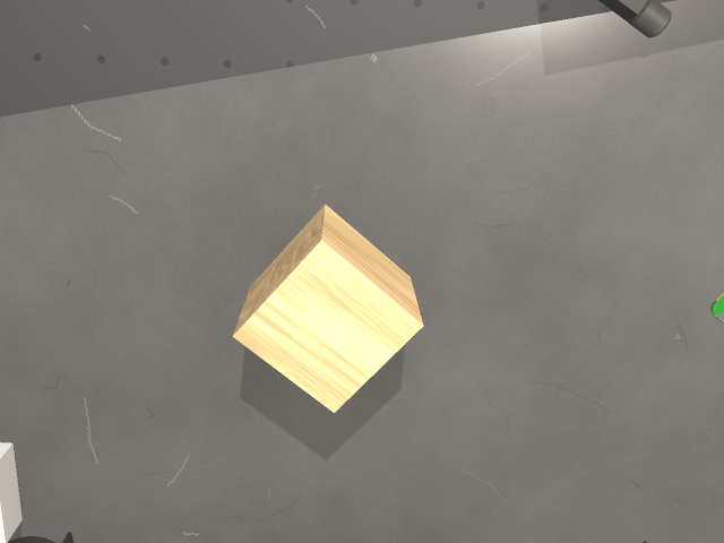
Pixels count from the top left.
Prompt: From the camera, how far is the block located at [329, 310]? (Unit: cm) Answer in JSON.
Response: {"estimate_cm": 18.5}

Prompt: Estimate the camera's range to pixel [244, 53]. (Unit: cm) Answer in JSON.
Response: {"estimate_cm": 19.8}

Prompt: Find the depth of pixel [9, 6]. (Unit: cm) Answer in JSON.
Response: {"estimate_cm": 19.1}

Prompt: Report the depth value at pixel [720, 111]. (Unit: cm) Answer in JSON.
Response: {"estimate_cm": 20.7}

Prompt: Tell me the distance between pixel [9, 6] and the block located at [329, 310]. (Unit: cm) Answer in JSON.
Response: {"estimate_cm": 13.1}

Prompt: Judging from the image, how far is pixel [593, 77] from pixel [720, 111]? (Unit: cm) Answer in JSON.
Response: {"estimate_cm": 4.4}

